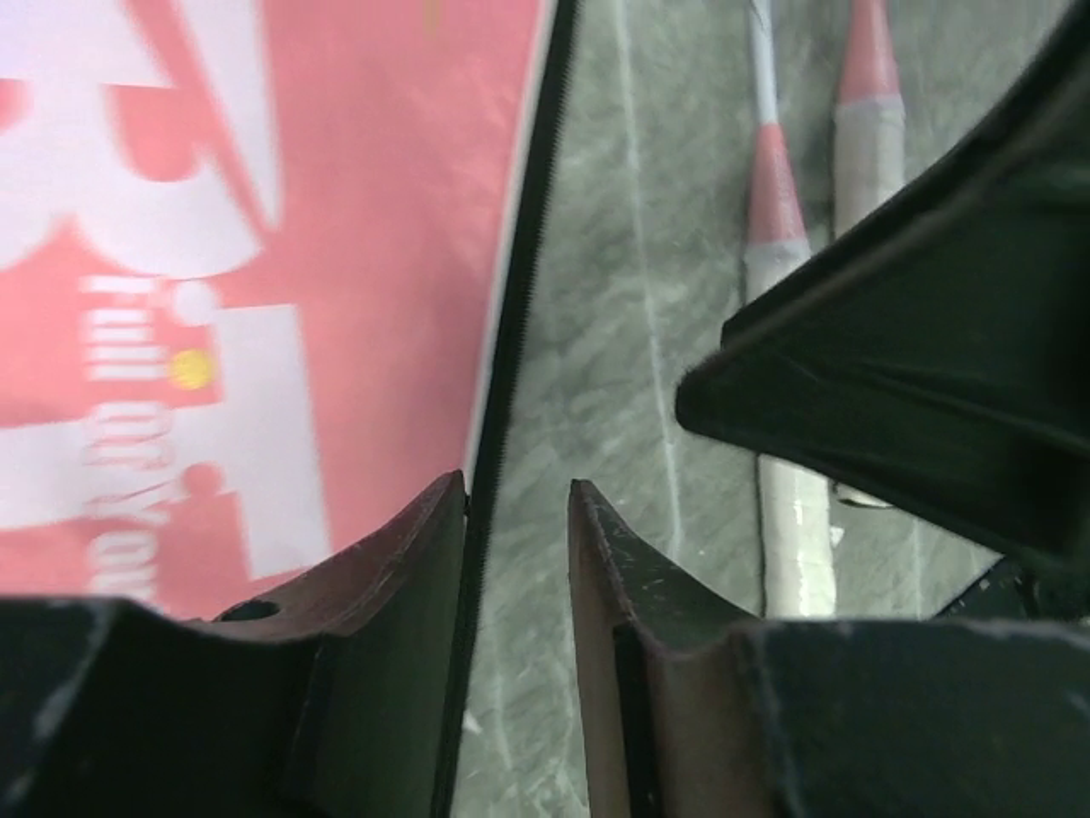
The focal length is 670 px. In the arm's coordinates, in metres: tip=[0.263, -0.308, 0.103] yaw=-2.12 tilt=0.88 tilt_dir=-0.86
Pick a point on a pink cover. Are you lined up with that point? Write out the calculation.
Pink cover: at (259, 195)
Going straight down, the gripper lands at: (438, 449)
Offset right in the image ≈ -0.057 m
Offset up in the image ≈ 0.079 m
Image right, in the arm's axes = (cos(yaw), sin(yaw)) = (cos(-2.12), sin(-2.12)) = (-0.522, -0.853)
Image up, in the arm's axes = (-sin(yaw), cos(yaw)) = (0.853, -0.522)
Move = offset right × image right + offset up × image up = -0.057 × (-0.522, -0.853) + 0.079 × (0.853, -0.522) = (0.097, 0.007) m
Goal = tip + move = (0.263, -0.308) + (0.097, 0.007) = (0.360, -0.301) m
Distance to move = √(0.097² + 0.007²) = 0.097 m
Lined up (within 0.02 m)? 0.097 ≥ 0.02, so no
